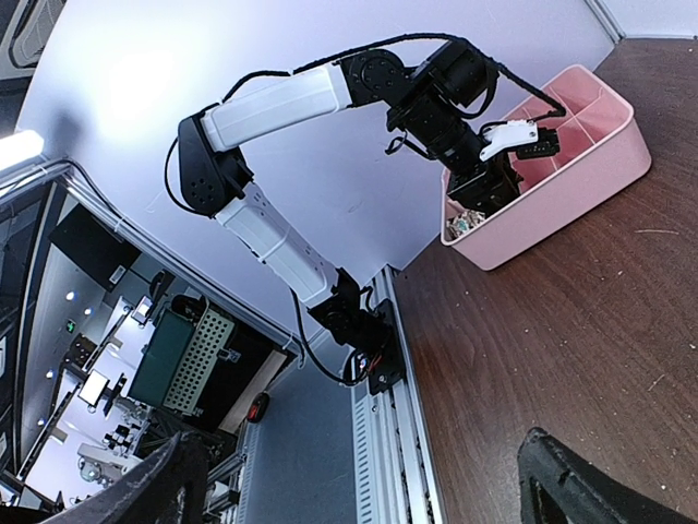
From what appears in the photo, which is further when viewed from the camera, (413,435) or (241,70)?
(241,70)

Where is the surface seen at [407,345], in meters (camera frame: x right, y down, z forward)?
(0.084, 0.135, 0.571)

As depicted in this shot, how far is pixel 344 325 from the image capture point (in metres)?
0.551

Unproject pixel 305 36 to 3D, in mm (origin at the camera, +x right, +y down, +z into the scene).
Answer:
(-86, -395, 571)

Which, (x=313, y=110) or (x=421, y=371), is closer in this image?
(x=313, y=110)

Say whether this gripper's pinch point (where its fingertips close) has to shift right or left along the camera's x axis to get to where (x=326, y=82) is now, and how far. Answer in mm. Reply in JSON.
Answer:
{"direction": "left", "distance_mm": 32}

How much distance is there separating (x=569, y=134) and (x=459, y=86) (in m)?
0.199

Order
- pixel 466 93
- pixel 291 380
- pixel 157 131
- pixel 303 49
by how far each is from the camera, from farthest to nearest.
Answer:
pixel 291 380 → pixel 157 131 → pixel 303 49 → pixel 466 93

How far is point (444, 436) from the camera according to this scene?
391 millimetres

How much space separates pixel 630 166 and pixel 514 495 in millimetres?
378

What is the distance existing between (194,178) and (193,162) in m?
0.021

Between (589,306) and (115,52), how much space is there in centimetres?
86.5

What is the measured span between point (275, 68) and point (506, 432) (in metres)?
0.656

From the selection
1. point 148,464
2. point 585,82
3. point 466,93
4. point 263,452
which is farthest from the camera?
point 263,452

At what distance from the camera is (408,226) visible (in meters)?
0.758

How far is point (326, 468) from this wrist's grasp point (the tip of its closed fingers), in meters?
0.507

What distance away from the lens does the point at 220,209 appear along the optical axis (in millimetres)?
447

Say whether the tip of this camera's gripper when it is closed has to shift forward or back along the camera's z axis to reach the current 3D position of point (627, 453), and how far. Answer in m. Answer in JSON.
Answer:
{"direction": "forward", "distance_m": 0.120}

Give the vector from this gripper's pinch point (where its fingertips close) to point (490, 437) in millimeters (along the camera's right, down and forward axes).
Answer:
(141, 131, 248)

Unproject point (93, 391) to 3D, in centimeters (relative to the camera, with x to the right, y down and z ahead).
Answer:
(-242.4, 122.0, 269.3)

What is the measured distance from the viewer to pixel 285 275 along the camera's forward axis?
1.700ft

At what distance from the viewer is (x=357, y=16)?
1.835 feet

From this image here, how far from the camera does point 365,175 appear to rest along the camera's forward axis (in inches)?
27.84

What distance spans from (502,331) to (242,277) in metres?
0.577

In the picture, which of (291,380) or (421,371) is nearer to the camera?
(421,371)

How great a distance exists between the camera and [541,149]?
37.1 cm

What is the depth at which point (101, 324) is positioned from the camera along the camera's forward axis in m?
3.587
